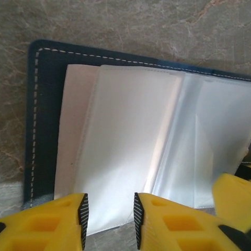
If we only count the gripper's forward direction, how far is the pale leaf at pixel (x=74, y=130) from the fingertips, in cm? Looks like 1.3 cm.
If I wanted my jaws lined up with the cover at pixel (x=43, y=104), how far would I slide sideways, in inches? 1.1 in to the left, roughly.
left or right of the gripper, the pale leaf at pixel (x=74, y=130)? Left!
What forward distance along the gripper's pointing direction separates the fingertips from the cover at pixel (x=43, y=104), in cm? About 1.3 cm, forward only.
